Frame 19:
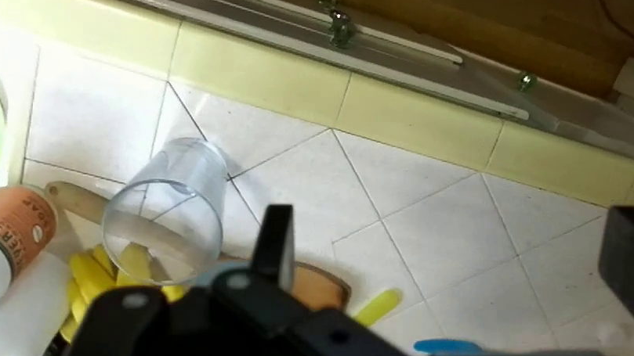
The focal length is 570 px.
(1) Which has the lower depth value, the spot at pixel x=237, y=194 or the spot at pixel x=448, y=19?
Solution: spot at pixel x=237, y=194
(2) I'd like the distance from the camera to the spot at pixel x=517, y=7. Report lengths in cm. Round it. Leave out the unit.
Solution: 140
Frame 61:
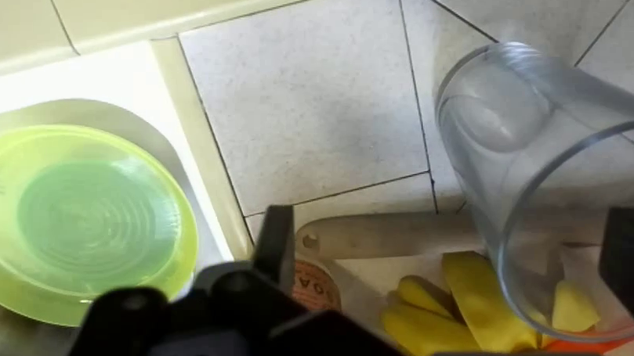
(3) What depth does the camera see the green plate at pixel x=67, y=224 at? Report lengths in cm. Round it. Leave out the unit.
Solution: 46
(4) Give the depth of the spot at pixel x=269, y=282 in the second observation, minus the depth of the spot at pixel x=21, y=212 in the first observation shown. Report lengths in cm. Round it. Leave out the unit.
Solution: -39
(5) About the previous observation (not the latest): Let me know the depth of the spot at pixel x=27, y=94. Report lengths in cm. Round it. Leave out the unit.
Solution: 52
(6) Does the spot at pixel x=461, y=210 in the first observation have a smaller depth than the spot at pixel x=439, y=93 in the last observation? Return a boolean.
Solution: False
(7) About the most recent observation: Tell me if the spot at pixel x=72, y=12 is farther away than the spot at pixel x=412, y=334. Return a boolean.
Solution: False
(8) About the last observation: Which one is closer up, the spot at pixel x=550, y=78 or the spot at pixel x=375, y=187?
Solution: spot at pixel x=550, y=78
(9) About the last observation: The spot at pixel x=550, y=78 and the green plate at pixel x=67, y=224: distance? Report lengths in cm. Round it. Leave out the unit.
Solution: 38
